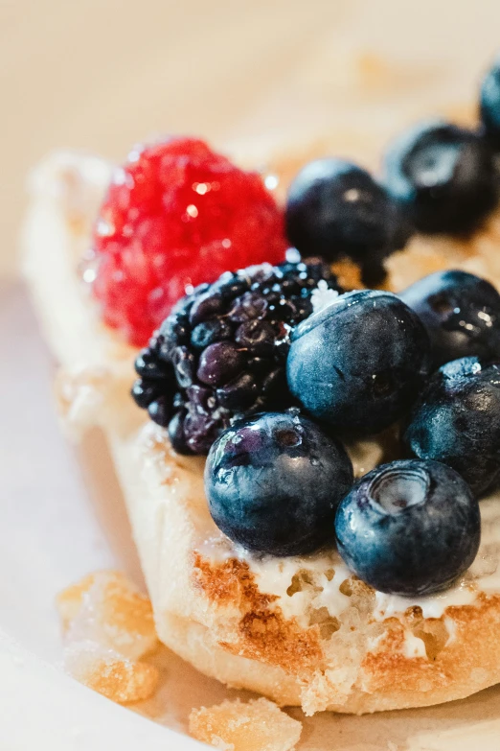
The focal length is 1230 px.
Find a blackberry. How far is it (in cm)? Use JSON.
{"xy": [226, 351], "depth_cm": 12.3}
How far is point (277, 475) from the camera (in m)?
0.114
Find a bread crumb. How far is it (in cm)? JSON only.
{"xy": [108, 614], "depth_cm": 13.7}
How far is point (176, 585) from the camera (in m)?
0.127
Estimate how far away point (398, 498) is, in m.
0.112
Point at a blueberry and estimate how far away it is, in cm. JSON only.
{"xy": [276, 482], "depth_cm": 11.4}
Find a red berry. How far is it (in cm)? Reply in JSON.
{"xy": [177, 230], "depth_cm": 14.7}
